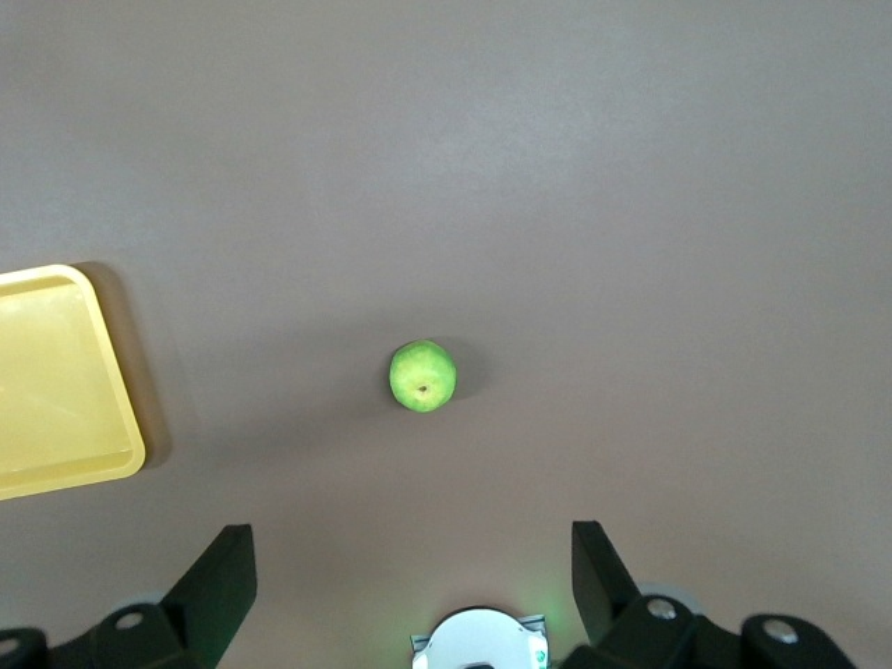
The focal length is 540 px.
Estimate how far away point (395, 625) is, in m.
0.744
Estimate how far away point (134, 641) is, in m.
0.098
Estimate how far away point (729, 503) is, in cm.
71.1
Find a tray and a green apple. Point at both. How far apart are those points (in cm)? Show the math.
Tray: at (70, 431), depth ≈ 66.8 cm
Green apple: at (423, 368), depth ≈ 59.7 cm
Gap across the image ≈ 45.2 cm
Depth gap = 66.8 − 59.7 = 7.1 cm
Distance = √(gap across the image² + depth gap²) = √(45.2² + 7.1²) = 45.8 cm
